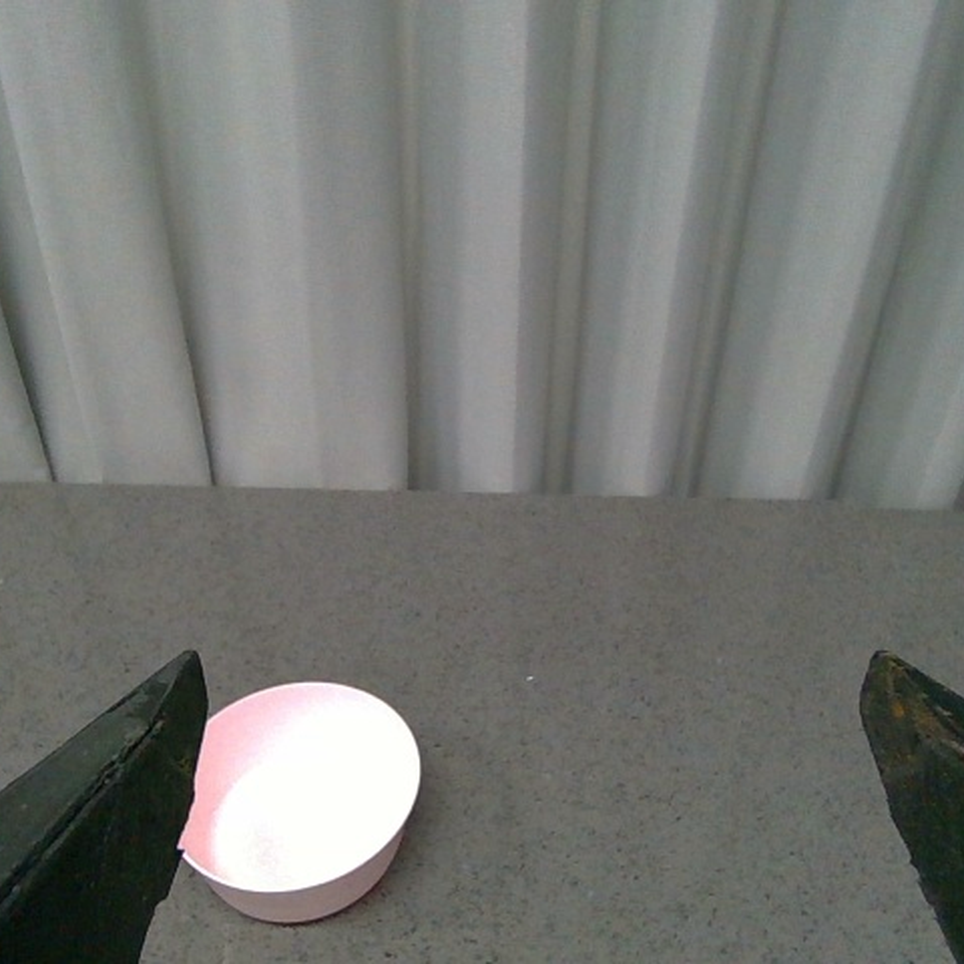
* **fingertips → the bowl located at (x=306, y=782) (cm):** 37.5
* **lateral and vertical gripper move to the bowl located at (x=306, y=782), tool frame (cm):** 8.9 to the left / 28.8 down
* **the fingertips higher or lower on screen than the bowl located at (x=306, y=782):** higher
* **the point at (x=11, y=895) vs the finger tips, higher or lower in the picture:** lower
